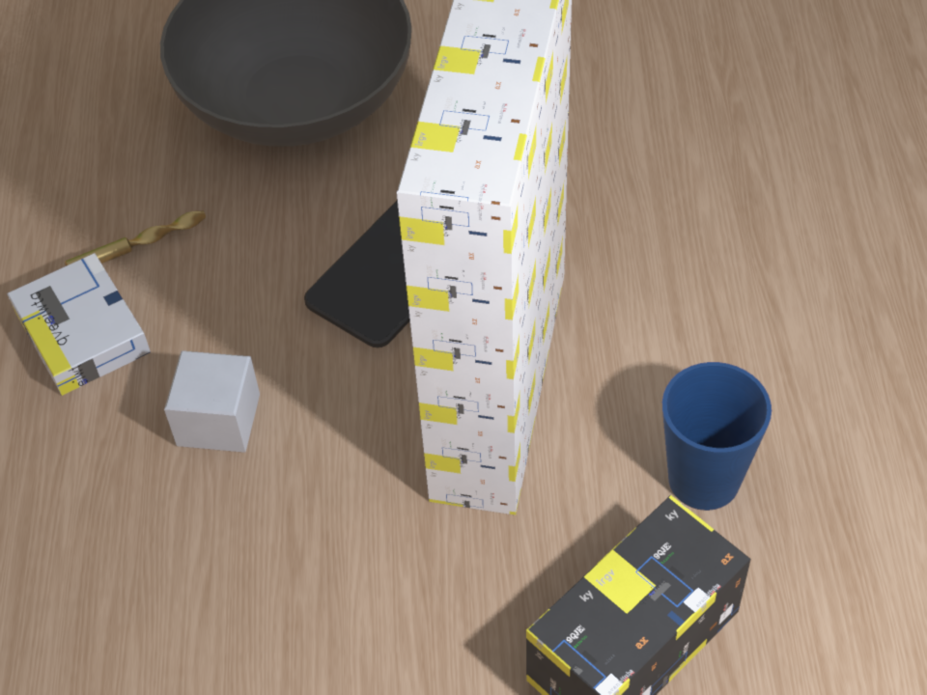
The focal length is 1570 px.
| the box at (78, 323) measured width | 7.0 cm |
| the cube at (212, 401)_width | 6.4 cm |
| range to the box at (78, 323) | 112.5 cm |
